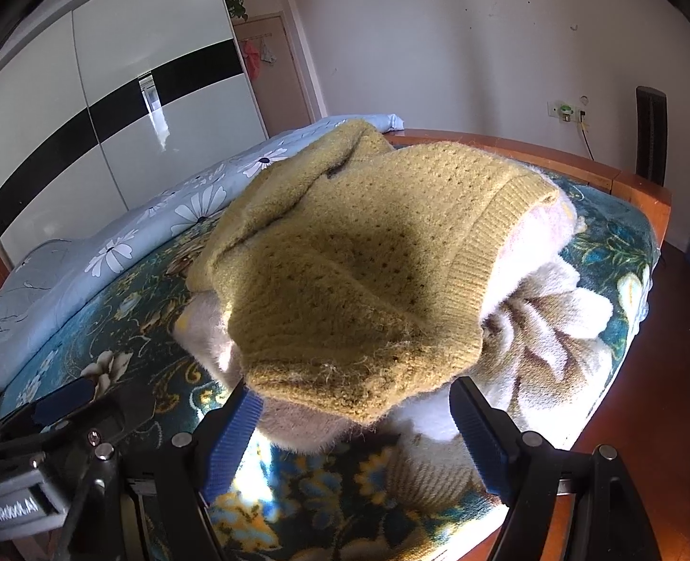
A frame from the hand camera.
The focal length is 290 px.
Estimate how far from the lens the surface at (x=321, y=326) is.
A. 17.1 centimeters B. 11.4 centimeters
B.
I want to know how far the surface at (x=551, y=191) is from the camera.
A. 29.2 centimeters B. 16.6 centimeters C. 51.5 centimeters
B.
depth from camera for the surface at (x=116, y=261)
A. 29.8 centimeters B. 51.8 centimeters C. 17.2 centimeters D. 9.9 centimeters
B.
